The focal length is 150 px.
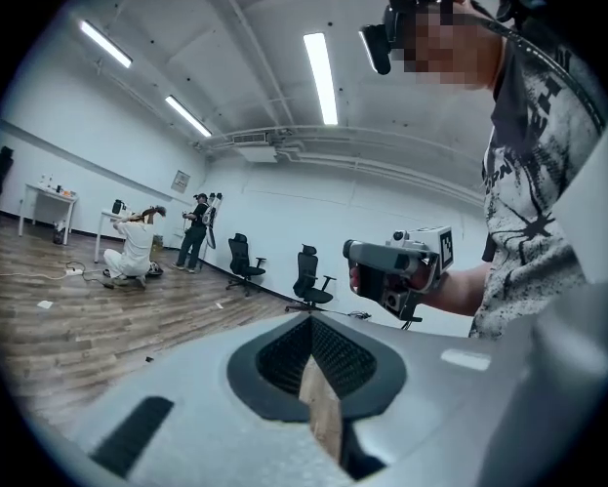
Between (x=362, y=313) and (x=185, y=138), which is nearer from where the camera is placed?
(x=362, y=313)

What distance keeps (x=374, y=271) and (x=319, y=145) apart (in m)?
3.50

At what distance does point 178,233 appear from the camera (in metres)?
3.81

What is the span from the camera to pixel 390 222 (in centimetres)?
259.9

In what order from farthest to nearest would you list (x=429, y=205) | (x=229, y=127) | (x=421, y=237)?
(x=229, y=127)
(x=429, y=205)
(x=421, y=237)

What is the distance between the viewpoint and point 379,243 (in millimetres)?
2614

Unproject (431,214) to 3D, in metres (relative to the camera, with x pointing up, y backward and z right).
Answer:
(0.592, -2.380, 2.591)

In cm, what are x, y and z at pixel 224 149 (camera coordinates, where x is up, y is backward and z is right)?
(284.9, -373.2, -242.4)

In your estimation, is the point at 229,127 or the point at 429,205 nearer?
the point at 429,205

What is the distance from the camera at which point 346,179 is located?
2.95 meters

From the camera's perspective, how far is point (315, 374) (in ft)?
3.55

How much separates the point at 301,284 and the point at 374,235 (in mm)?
1649

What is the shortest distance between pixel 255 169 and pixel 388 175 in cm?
324.0

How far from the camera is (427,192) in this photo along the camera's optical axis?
8.017ft

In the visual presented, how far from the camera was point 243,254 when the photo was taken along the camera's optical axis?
10.112 feet

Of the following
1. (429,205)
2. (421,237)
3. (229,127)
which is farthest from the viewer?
(229,127)

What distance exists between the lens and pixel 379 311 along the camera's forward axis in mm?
2451

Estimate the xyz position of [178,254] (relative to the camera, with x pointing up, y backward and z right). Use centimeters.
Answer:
(-31.3, -346.8, -358.6)

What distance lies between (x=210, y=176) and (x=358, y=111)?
451.7cm

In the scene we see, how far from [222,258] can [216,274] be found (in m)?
0.49

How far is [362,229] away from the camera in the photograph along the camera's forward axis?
273.1 centimetres

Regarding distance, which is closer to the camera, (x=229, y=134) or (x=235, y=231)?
(x=229, y=134)

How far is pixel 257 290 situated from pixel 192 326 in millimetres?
1820
